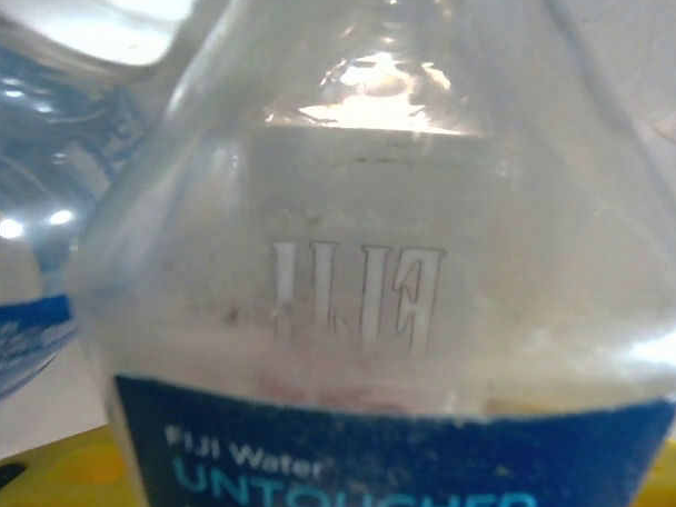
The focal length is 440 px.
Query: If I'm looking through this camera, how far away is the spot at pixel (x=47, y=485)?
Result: Approximately 6.1cm.
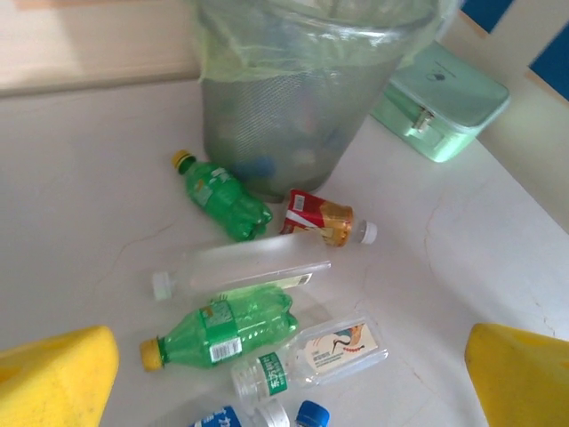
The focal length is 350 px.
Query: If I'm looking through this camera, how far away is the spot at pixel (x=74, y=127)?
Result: Approximately 51.6cm.
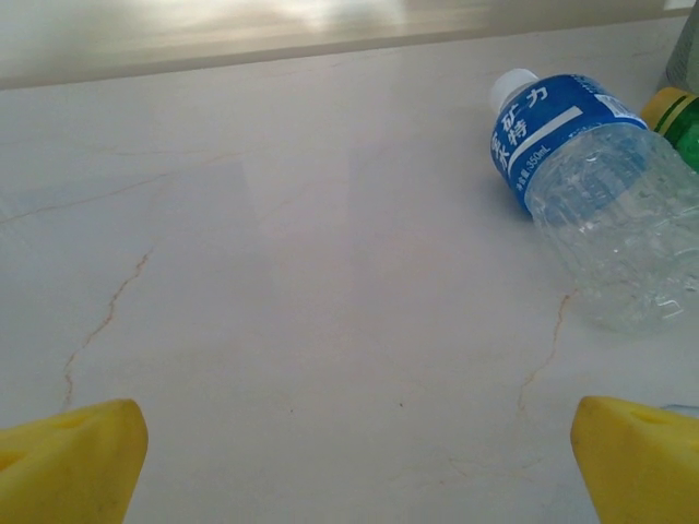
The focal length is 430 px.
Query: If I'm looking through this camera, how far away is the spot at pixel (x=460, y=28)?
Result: Approximately 42.4cm.
